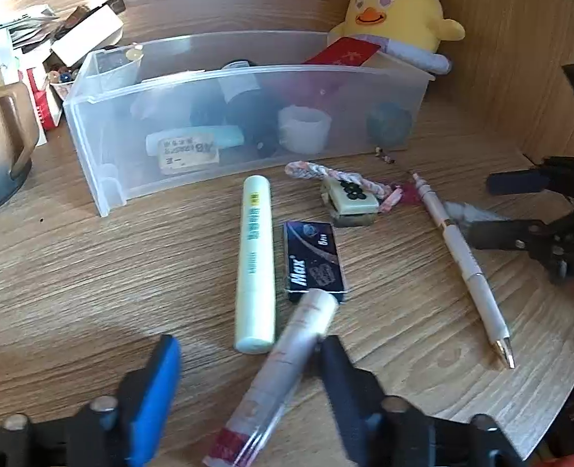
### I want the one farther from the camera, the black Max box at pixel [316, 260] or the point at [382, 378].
the black Max box at pixel [316, 260]

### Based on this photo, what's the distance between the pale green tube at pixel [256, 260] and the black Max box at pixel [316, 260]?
3.0 cm

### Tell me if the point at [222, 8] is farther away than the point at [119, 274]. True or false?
true

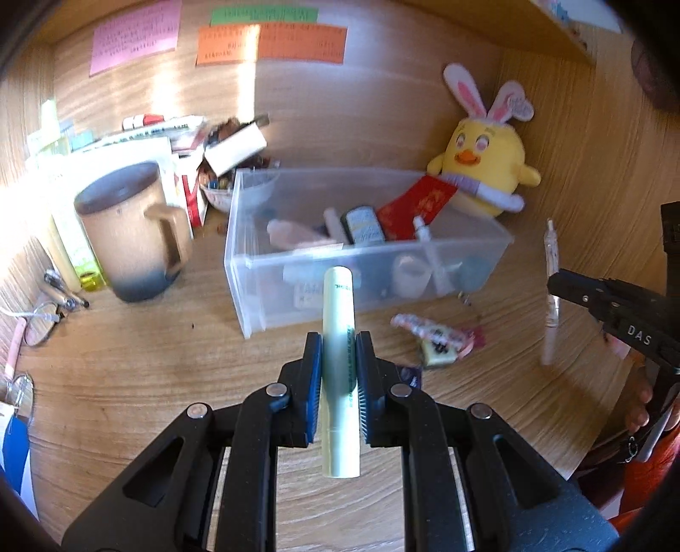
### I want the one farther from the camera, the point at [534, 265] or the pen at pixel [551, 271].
the point at [534, 265]

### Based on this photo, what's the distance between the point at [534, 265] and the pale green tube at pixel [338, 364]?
37.3 cm

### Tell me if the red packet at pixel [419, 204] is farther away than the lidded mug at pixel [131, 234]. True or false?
true

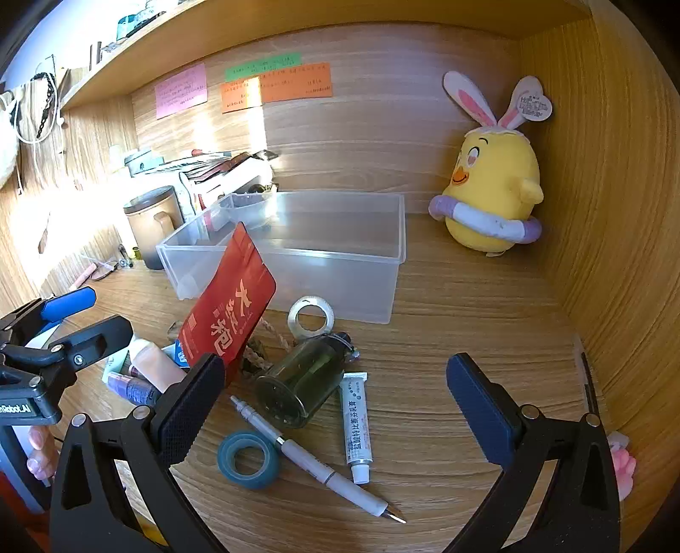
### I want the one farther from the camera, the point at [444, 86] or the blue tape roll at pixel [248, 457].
the point at [444, 86]

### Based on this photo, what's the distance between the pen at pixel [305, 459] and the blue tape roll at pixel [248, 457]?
4.4 cm

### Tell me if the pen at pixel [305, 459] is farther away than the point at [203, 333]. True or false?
false

